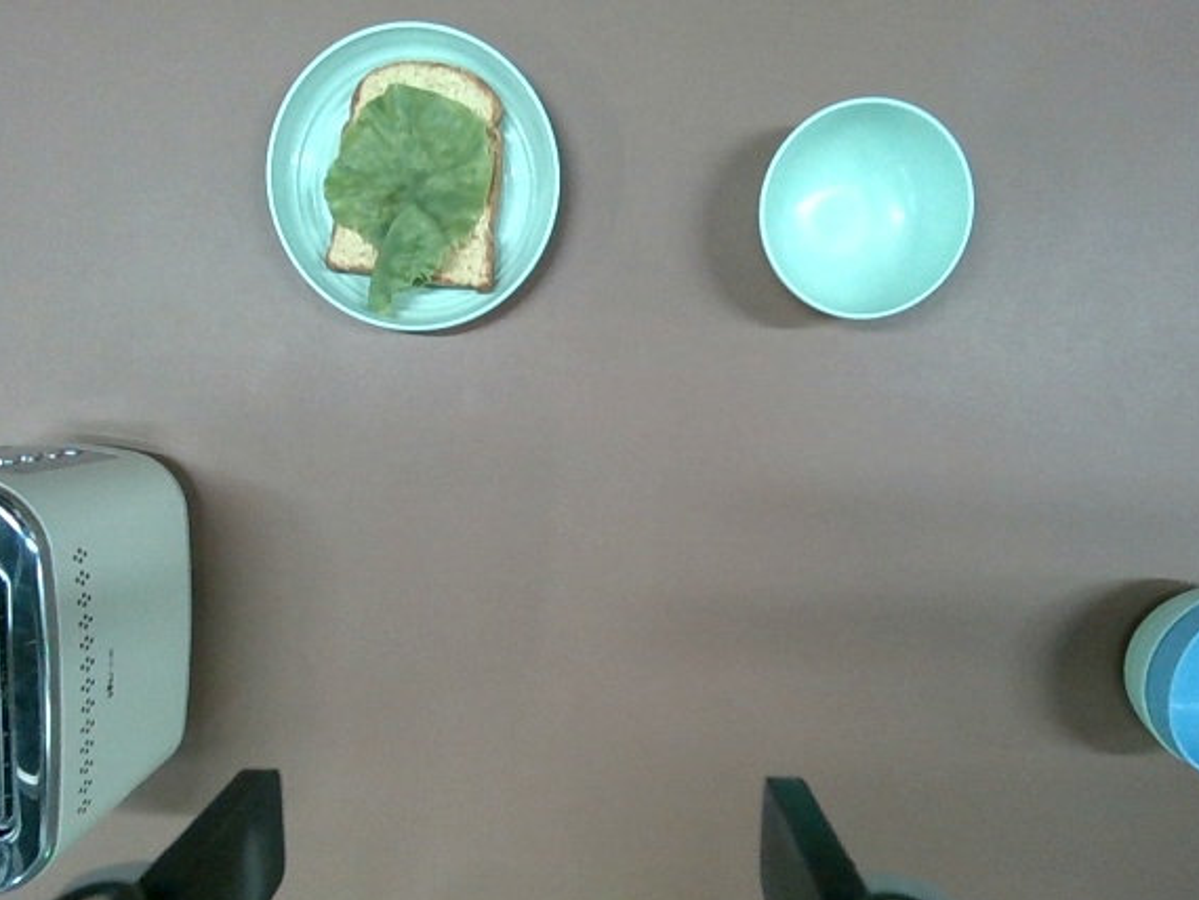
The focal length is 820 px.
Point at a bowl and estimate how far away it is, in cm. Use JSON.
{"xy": [869, 188], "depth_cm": 54.8}
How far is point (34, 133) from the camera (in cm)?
56.9
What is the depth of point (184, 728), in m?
0.64
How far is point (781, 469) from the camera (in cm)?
59.4
